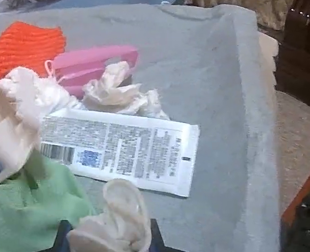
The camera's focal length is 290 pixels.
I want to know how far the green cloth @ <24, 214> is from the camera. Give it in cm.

13.3

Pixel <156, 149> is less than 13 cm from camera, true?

No.

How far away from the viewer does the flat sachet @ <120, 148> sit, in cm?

18.5

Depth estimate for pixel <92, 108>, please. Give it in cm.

21.3

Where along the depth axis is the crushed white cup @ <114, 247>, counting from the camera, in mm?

104

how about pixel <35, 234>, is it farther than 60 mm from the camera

Yes.

